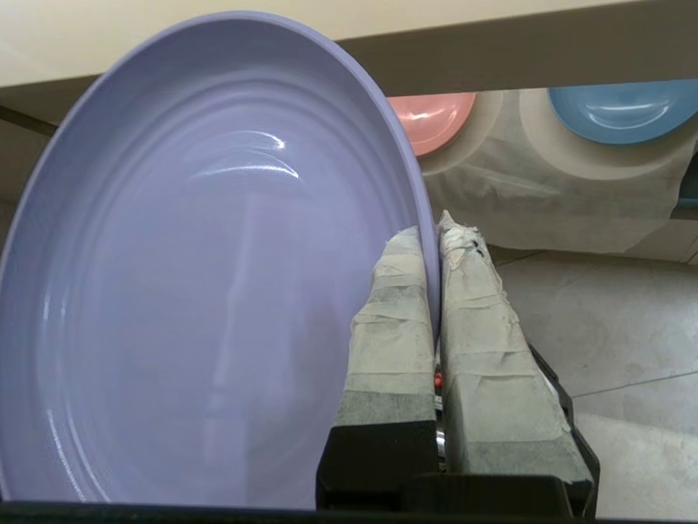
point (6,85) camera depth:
19.0 inches
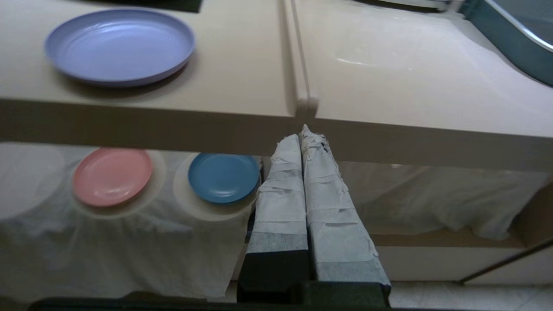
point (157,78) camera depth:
14.6 inches
